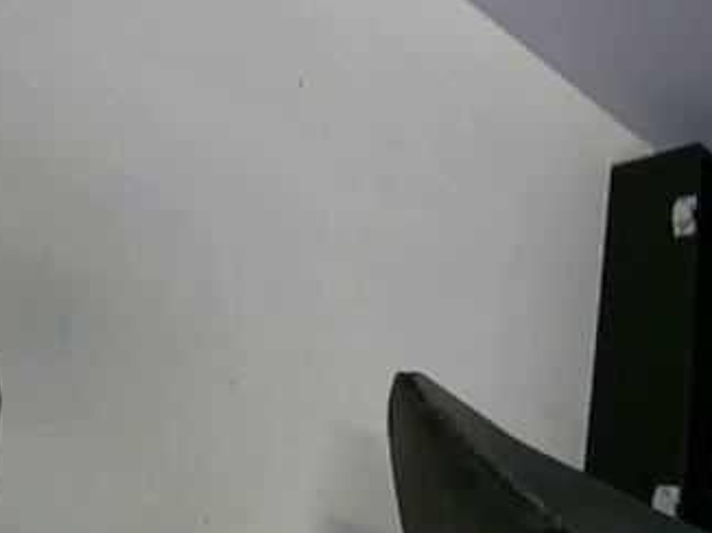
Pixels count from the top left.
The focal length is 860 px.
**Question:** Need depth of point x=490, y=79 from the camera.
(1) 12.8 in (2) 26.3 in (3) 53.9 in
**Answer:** 2

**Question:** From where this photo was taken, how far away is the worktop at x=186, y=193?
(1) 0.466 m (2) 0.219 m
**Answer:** 1

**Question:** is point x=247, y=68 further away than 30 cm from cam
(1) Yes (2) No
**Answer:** 1

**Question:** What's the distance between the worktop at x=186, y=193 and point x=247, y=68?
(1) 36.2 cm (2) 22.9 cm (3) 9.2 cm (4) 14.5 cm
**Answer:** 3

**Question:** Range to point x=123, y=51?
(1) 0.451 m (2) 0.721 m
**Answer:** 1

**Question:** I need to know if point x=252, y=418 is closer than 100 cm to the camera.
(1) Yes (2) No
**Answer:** 1

